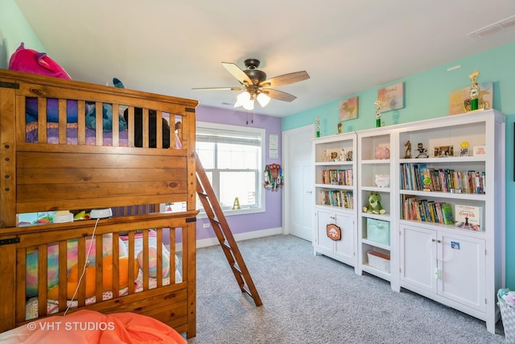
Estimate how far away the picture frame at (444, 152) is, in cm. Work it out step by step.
Edges: (433, 152), (453, 150)
Real span ≈ 20.9 cm
Apparent span = √((453 - 433)² + (152 - 150)²) = 20 px
Focal length ≈ 220 px
Distance = focal length × real span / apparent span = 220 × 20.9 / 20 = 229.9 cm
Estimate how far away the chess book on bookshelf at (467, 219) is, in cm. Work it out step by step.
Edges: (454, 217), (482, 217)
Real span ≈ 26.2 cm
Apparent span = 482 - 454 = 28 px
Distance = focal length × real span / apparent span = 220 × 26.2 / 28 = 205.9 cm
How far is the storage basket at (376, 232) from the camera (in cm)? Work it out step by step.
Edges: (378, 219), (378, 243)
Real span ≈ 29.2 cm
Apparent span = 243 - 219 = 24 px
Distance = focal length × real span / apparent span = 220 × 29.2 / 24 = 267.7 cm
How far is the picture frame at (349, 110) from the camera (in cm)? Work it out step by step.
Edges: (348, 98), (348, 120)
Real span ≈ 33.6 cm
Apparent span = 120 - 98 = 22 px
Distance = focal length × real span / apparent span = 220 × 33.6 / 22 = 336.0 cm
